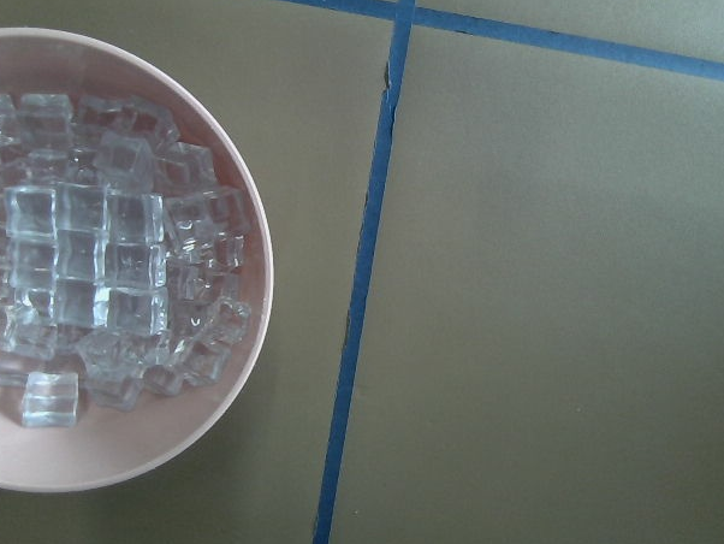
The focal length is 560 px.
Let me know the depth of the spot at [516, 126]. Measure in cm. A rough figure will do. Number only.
33
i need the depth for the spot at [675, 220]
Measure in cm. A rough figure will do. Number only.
34
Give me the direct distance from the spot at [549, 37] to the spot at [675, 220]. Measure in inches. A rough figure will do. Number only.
5
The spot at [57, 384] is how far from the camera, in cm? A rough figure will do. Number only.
29
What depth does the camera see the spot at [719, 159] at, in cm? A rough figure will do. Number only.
34
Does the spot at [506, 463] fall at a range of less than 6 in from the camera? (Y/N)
N
